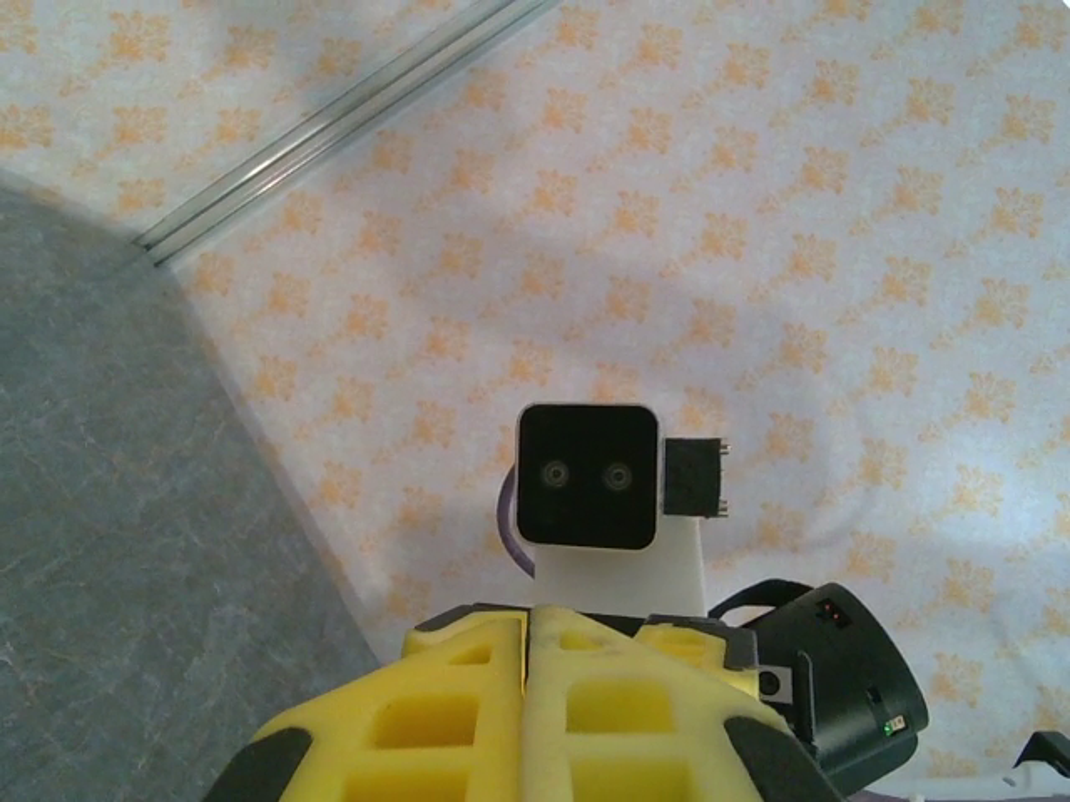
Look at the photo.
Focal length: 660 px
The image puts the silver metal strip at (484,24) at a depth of 714 mm.
